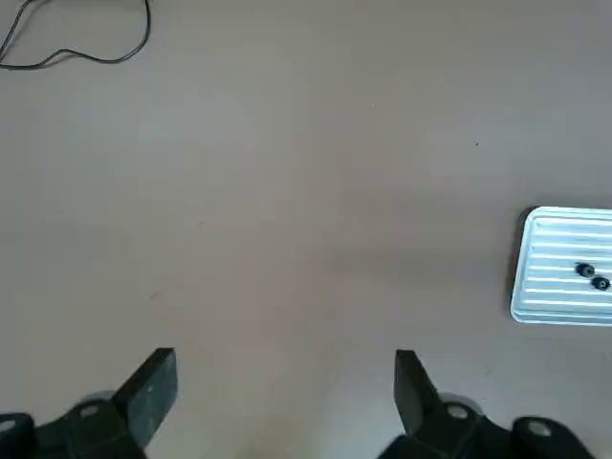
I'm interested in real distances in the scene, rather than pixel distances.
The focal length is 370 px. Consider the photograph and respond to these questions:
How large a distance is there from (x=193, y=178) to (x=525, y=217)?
21.20 inches

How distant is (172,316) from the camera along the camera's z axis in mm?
631

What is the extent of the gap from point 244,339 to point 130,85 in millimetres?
446

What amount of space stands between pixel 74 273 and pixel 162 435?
33.4 centimetres

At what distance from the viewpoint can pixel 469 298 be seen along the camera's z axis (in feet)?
2.061

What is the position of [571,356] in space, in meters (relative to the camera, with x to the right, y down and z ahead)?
(0.467, 0.215, 0.650)

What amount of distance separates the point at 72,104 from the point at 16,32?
4.74 inches

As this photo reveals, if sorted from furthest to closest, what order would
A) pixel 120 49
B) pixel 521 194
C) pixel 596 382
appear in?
pixel 596 382 > pixel 521 194 > pixel 120 49

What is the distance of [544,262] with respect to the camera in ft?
2.005

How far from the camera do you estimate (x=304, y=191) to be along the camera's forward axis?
590 millimetres

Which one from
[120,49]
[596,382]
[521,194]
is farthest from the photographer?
[596,382]

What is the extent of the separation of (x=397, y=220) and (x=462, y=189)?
4.47 inches

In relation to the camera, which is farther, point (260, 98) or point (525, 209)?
point (525, 209)

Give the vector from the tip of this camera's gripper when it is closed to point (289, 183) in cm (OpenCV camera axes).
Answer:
(-2.1, -13.2, 43.2)

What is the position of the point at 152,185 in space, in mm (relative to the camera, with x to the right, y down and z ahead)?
(-246, -79, 587)

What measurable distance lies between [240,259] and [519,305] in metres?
0.476

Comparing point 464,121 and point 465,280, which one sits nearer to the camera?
point 464,121

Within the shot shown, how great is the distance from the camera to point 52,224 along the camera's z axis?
0.599 metres

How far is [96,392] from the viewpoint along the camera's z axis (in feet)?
2.162

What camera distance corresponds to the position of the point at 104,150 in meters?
0.576

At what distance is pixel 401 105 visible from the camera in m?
0.565

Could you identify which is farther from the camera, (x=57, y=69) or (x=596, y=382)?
(x=596, y=382)

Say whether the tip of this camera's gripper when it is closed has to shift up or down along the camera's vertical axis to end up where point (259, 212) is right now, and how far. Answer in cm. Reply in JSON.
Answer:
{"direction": "up", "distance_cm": 8.6}

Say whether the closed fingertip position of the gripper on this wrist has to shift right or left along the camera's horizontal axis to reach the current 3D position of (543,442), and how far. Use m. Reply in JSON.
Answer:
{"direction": "right", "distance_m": 0.062}

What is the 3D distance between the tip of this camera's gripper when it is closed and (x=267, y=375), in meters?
0.540

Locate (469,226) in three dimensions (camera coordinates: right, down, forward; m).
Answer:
(0.263, -0.014, 0.603)

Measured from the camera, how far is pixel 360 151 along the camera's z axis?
57.8cm
